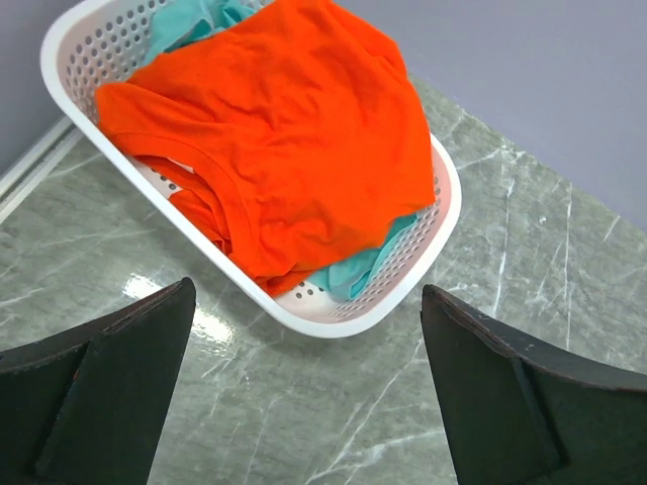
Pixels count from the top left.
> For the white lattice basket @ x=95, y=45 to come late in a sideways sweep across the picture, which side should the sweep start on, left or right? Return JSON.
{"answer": "right"}
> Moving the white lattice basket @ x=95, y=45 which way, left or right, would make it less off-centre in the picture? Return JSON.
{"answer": "right"}
